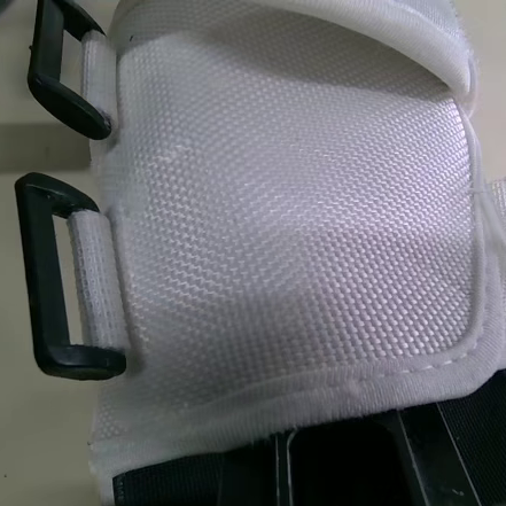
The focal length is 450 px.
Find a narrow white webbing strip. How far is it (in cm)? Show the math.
Pixel: (95, 272)
Endpoints: (88, 211), (107, 348)
Apparent span = √((107 - 88)² + (348 - 211)²) = 138 px
Actual span ≈ 2.5 cm
Depth = focal length × actual span / apparent span = 450 × 2.5 / 138 = 8.2 cm
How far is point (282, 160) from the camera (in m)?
0.081
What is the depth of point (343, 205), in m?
0.079
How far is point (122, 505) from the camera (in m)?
0.075
